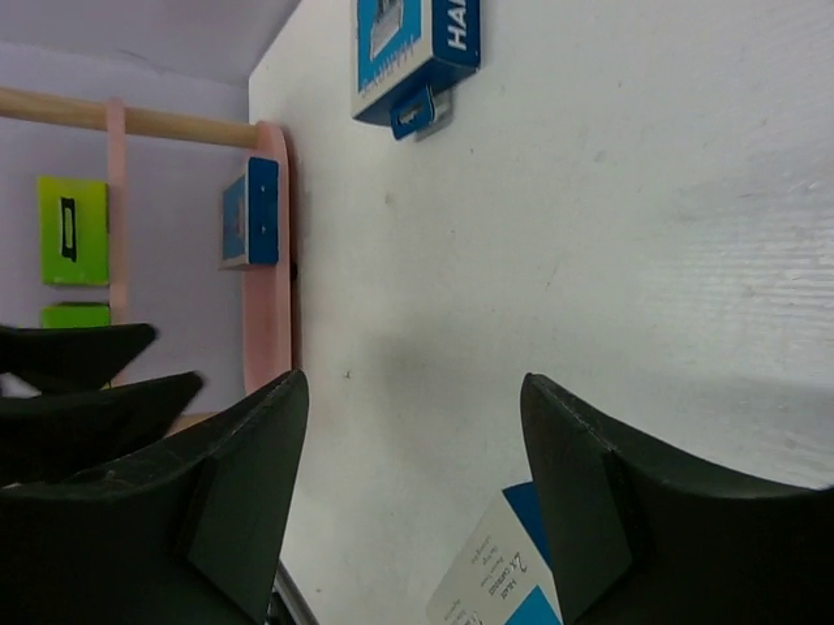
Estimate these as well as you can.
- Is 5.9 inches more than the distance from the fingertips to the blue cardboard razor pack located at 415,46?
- no
